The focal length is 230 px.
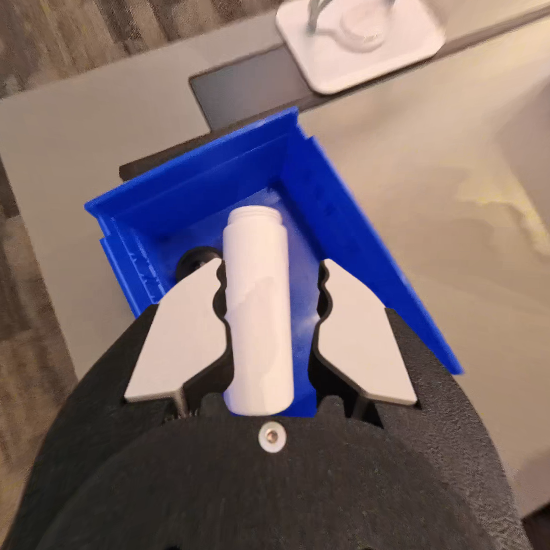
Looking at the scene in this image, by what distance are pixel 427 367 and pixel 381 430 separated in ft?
0.096

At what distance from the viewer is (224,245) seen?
236 mm

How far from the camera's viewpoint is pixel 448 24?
0.366m

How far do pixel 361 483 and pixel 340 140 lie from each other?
376 millimetres

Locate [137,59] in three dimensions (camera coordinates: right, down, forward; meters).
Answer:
(-0.201, -0.314, 0.337)

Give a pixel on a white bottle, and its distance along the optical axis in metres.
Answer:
(259,312), 0.220 metres

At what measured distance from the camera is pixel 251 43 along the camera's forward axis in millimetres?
348

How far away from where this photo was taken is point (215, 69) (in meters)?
0.339

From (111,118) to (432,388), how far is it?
450mm

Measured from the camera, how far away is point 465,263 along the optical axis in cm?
30.8

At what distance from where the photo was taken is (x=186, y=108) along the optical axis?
32.9cm

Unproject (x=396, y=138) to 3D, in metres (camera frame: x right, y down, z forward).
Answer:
(0.175, -0.197, 0.333)

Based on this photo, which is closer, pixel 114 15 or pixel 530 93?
pixel 530 93

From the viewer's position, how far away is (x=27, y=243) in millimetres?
1016

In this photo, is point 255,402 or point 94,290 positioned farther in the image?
point 94,290

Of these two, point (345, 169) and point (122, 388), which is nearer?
point (122, 388)

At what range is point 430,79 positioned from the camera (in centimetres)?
34.9

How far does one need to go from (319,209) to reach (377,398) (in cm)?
22.9

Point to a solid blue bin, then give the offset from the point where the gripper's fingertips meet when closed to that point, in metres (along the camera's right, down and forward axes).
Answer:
(342, 238), offset (0.074, -0.032, 0.106)
